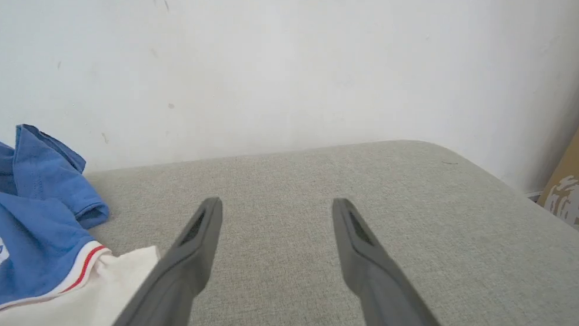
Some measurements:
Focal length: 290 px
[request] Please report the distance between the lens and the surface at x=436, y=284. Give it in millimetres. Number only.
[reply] 214
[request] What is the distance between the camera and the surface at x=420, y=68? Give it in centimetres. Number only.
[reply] 54.5
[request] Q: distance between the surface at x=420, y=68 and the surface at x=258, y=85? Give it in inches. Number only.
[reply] 11.7
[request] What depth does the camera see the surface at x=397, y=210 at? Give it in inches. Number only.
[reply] 11.5
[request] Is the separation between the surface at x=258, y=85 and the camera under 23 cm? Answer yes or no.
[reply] no
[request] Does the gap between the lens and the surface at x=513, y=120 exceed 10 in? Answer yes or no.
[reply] yes
